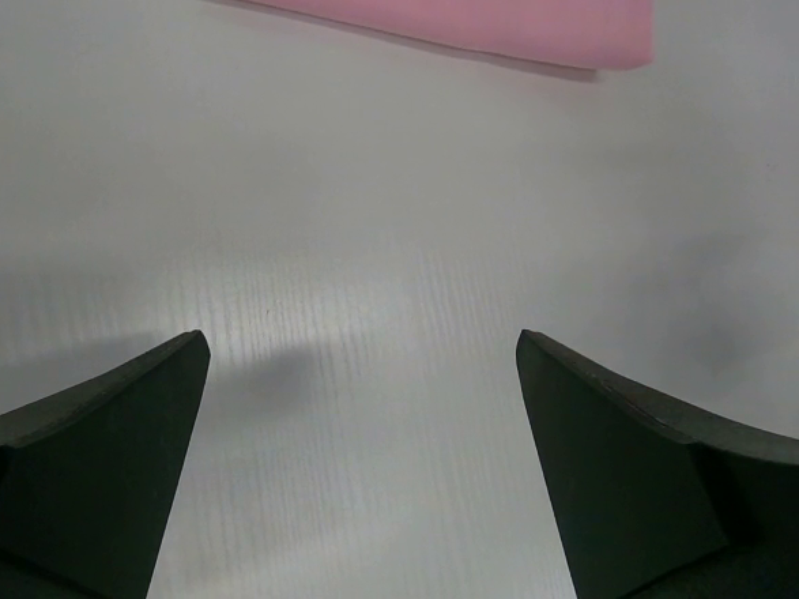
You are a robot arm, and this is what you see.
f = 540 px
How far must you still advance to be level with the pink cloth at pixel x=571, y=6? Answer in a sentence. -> The fingertips would draw level with the pink cloth at pixel x=571, y=6 after a forward move of 187 millimetres.
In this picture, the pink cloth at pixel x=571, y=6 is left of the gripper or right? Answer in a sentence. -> To grasp the pink cloth at pixel x=571, y=6, the jaws have to slide right.
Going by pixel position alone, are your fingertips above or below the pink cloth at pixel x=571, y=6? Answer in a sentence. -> The fingertips appear below the pink cloth at pixel x=571, y=6 in the picture.
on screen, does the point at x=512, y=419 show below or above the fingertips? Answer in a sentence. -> The point at x=512, y=419 appears below the fingertips in the camera image.
